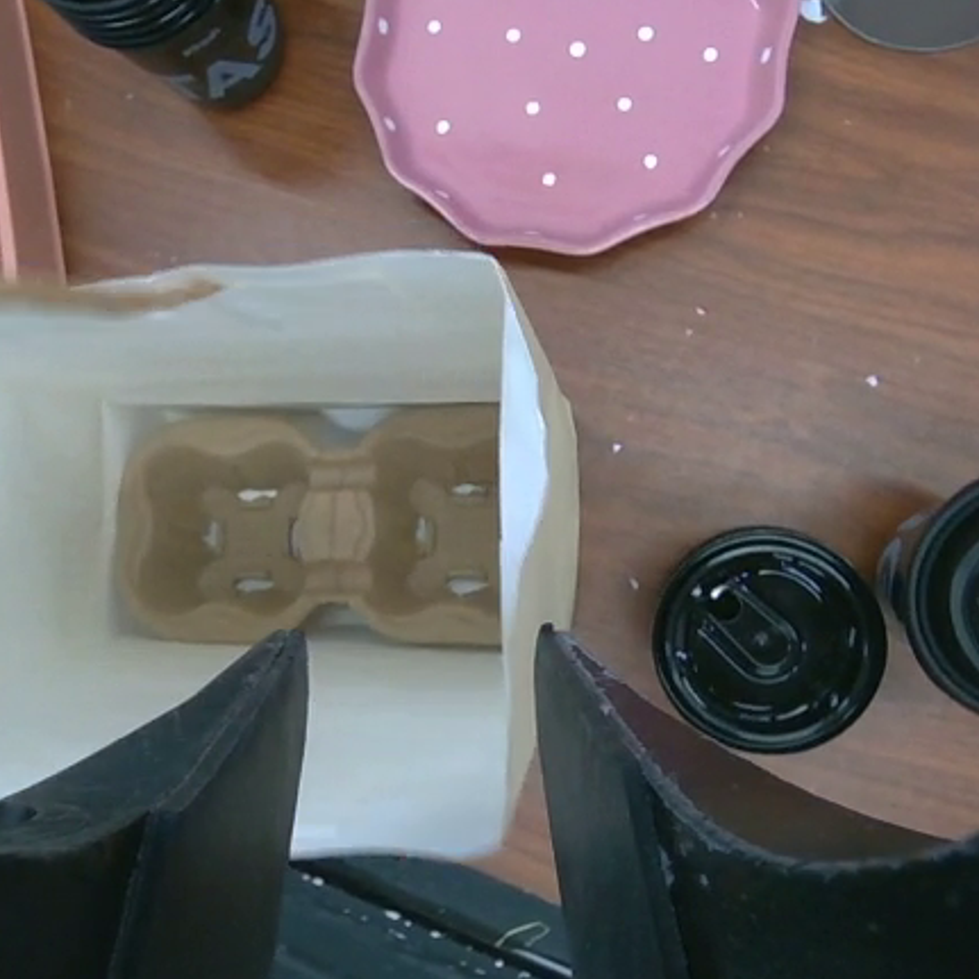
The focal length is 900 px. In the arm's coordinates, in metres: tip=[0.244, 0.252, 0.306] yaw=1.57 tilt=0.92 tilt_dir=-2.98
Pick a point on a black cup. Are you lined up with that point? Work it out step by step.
Black cup: at (169, 17)
Spot straight below the gripper: (542, 588)
Gap right in the picture ≈ -0.139 m
Gap up in the picture ≈ 0.228 m
Picture right, in the arm's axes = (cos(yaw), sin(yaw)) = (cos(1.57), sin(1.57)) = (0.001, 1.000)
Picture up, in the arm's axes = (-sin(yaw), cos(yaw)) = (-1.000, 0.001)
Move = gap right × picture right + gap up × picture up = -0.139 × (0.001, 1.000) + 0.228 × (-1.000, 0.001) = (-0.228, -0.139) m
Goal = tip + move = (0.244, 0.252) + (-0.228, -0.139) = (0.016, 0.113) m
Length of the move = √((-0.228)² + (-0.139)²) = 0.267 m
Lined up (within 0.02 m)? 0.267 ≥ 0.02, so no
